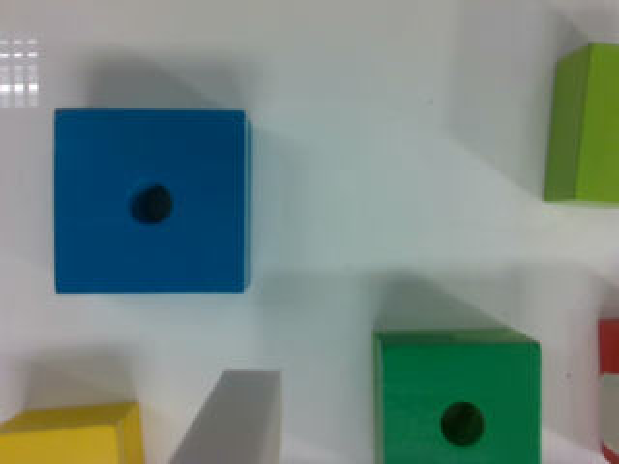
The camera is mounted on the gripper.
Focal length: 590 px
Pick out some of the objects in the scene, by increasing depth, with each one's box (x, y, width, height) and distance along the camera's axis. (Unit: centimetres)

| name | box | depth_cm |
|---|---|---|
| green block | [375, 329, 167, 135] | 22.3 |
| yellow block | [0, 402, 143, 62] | 22.4 |
| green block | [544, 43, 75, 164] | 22.5 |
| blue block | [54, 110, 197, 184] | 23.7 |

